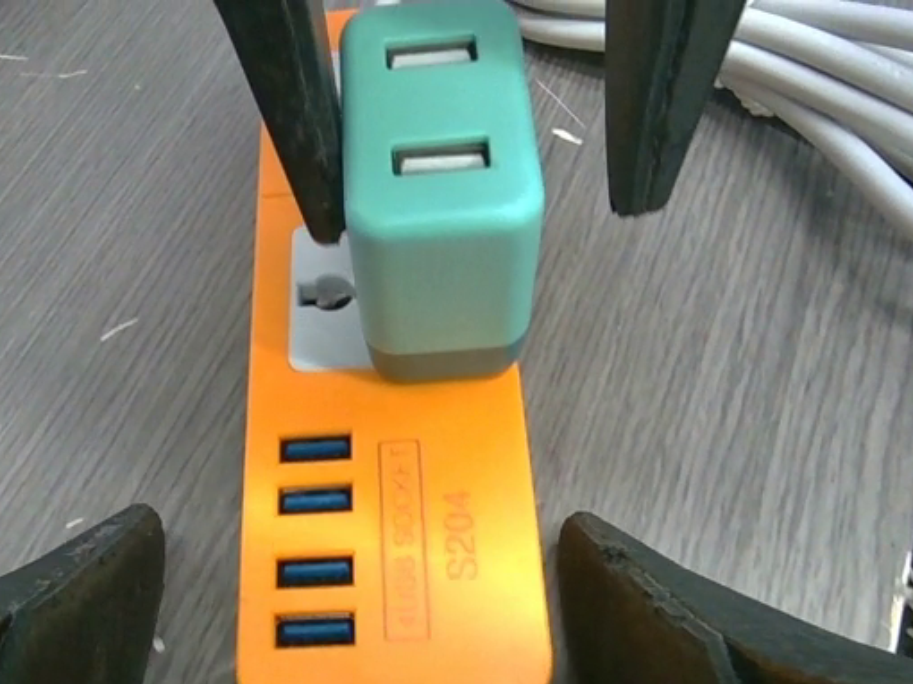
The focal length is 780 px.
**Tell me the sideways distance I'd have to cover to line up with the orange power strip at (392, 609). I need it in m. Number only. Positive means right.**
0.005

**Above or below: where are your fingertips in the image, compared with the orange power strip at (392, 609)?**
above

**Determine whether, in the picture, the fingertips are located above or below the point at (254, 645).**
above

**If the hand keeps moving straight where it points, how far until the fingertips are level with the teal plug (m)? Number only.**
0.012

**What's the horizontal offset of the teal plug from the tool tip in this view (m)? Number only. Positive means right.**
0.011

